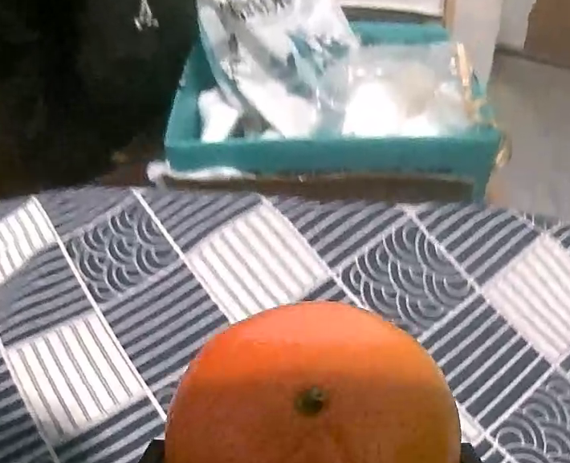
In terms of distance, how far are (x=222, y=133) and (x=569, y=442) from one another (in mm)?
462

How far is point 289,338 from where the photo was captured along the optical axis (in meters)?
0.095

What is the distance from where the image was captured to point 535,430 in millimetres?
256

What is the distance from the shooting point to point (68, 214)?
14.91 inches

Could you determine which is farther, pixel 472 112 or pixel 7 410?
pixel 472 112

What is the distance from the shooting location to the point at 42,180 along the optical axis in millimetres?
898

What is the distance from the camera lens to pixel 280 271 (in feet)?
1.117

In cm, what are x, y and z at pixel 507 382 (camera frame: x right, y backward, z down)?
(14.1, -28.0, 9.1)

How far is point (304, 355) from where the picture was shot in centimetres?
9.1

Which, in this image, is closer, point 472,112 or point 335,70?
point 472,112

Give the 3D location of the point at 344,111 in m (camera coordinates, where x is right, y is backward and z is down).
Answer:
(0.061, -0.522, -0.130)

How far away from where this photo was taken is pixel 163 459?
0.317ft

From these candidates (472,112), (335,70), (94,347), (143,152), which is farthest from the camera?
(143,152)

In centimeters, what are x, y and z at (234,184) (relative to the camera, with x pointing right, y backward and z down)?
(-5.2, -51.7, -5.0)

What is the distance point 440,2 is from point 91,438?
69.3cm

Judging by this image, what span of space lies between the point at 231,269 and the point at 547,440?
23.8 centimetres

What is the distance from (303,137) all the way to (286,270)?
7.33 inches

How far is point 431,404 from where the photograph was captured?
0.088m

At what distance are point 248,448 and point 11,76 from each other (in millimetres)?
622

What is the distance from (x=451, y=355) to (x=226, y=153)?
0.300 m

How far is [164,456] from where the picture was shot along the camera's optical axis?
0.094 meters

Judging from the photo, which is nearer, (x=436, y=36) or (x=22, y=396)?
(x=22, y=396)

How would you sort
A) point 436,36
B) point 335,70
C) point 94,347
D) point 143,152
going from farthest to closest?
point 143,152 > point 436,36 > point 335,70 > point 94,347
